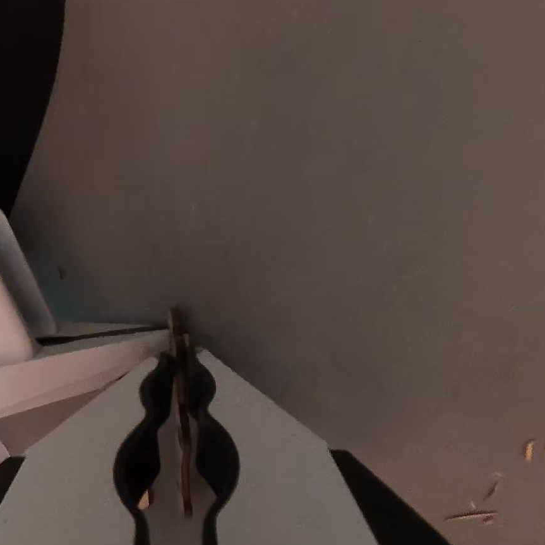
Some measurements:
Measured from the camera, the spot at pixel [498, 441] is 11.4cm away.
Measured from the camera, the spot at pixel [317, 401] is 13.6cm away.
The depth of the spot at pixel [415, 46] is 11.2cm.
